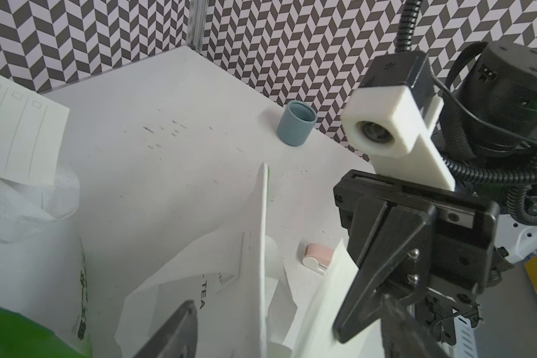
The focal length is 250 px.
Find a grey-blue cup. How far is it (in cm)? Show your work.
Location: (297, 122)
Endpoints: (285, 142), (306, 103)
Size in pixels = √((306 - 285)² + (142 - 103)²) = 44 px
Real size ≈ 10.3 cm
Depth = focal length · real size / size in pixels = 250 · 10.3 / 44 = 58.5 cm
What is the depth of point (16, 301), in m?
0.155
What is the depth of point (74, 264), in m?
0.221
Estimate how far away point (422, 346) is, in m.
0.068
